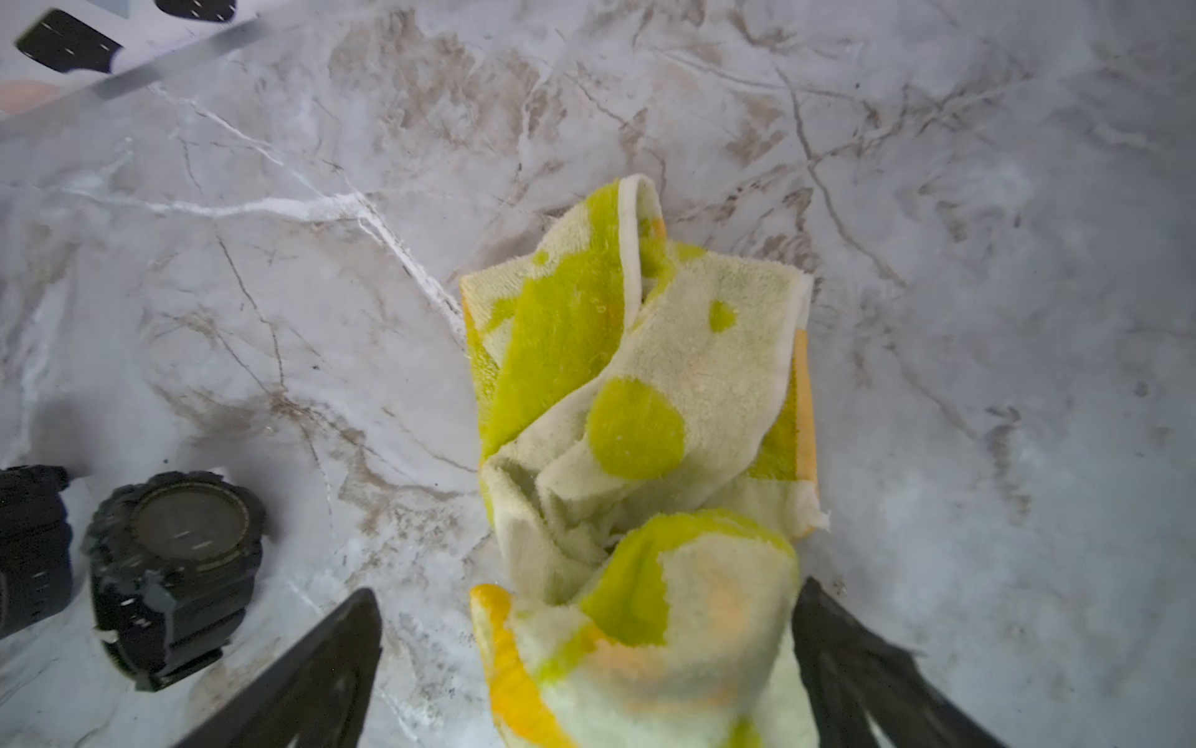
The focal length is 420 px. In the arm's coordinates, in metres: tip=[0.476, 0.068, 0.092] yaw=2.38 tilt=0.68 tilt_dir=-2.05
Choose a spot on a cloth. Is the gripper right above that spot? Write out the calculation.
Cloth: pixel (646, 388)
Spot straight below the gripper: (601, 594)
Offset right in the image ≈ 0.010 m
Offset up in the image ≈ 0.054 m
Image right, in the arm's axes = (cos(yaw), sin(yaw)) = (cos(2.38), sin(2.38)) = (-0.724, 0.690)
Image up, in the arm's axes = (-sin(yaw), cos(yaw)) = (-0.690, -0.724)
Move = offset right × image right + offset up × image up = 0.010 × (-0.724, 0.690) + 0.054 × (-0.690, -0.724) = (-0.044, -0.032) m
New position = tip + move = (0.476, 0.068) + (-0.044, -0.032) = (0.432, 0.036) m
Length of the move = √((-0.044)² + (-0.032)²) = 0.054 m
Lined up (within 0.02 m)? 0.054 ≥ 0.02, so no
